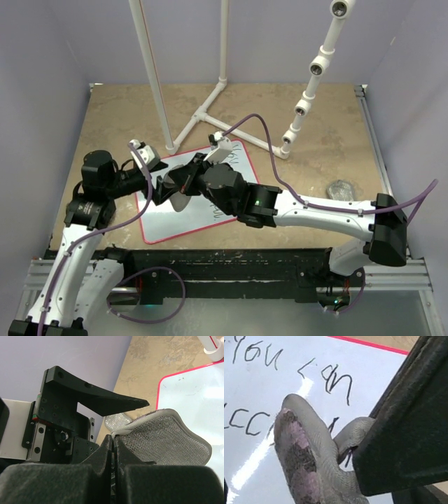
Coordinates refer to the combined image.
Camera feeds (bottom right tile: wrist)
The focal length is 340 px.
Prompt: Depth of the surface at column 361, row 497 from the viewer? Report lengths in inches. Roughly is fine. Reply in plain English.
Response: The surface at column 361, row 497 appears at a camera distance of 4 inches.

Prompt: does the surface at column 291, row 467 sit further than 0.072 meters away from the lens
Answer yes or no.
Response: yes

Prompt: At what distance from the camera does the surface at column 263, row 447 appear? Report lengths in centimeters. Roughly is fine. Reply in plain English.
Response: The camera sees the surface at column 263, row 447 at a depth of 39 centimeters.

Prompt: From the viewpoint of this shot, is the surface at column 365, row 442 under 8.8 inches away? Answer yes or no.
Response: yes

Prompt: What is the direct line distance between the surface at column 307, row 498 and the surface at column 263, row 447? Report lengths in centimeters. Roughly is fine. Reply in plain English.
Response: Measured point to point, the surface at column 307, row 498 and the surface at column 263, row 447 are 29 centimeters apart.

